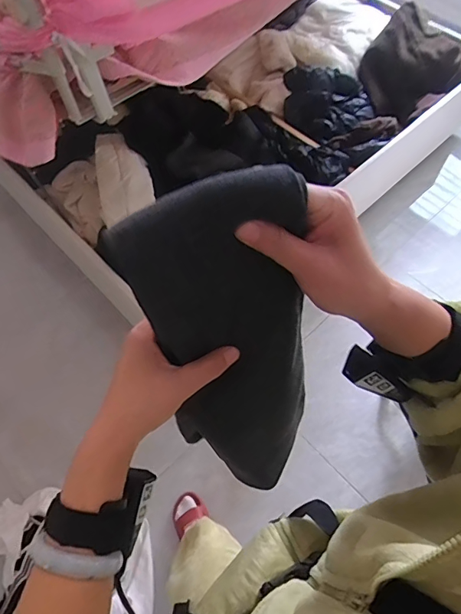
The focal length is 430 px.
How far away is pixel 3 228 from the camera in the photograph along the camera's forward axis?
2.358m

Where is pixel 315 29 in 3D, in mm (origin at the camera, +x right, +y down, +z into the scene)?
(373, -1224, 1909)

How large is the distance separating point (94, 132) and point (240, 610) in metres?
1.633

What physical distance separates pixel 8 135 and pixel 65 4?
25.8 centimetres

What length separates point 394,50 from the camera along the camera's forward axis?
5.785 feet

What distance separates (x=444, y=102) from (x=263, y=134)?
27.59 inches

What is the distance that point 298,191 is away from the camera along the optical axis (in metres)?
0.255

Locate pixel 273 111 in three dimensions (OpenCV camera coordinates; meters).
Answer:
(0.168, -0.775, 1.716)

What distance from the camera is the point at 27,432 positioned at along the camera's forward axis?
1.941 meters

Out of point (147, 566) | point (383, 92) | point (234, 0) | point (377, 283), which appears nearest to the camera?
point (377, 283)

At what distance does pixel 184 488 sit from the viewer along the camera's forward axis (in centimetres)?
143.2

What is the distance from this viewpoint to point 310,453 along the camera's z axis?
56.78 inches

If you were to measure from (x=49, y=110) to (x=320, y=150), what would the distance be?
1124mm

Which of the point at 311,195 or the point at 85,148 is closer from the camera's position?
the point at 311,195

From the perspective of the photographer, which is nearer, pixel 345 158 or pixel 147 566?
pixel 147 566

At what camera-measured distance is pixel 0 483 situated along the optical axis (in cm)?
141.7

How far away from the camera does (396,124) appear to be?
1.593 metres

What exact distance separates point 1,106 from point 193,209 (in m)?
0.647

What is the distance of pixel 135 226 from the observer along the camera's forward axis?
0.245 metres

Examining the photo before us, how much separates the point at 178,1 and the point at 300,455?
1.278 m

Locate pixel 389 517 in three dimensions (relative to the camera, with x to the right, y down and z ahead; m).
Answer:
(0.140, 0.186, 0.382)

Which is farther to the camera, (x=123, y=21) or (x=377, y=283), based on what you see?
(x=123, y=21)

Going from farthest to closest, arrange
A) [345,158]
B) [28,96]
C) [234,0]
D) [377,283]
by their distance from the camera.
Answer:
[345,158]
[234,0]
[28,96]
[377,283]
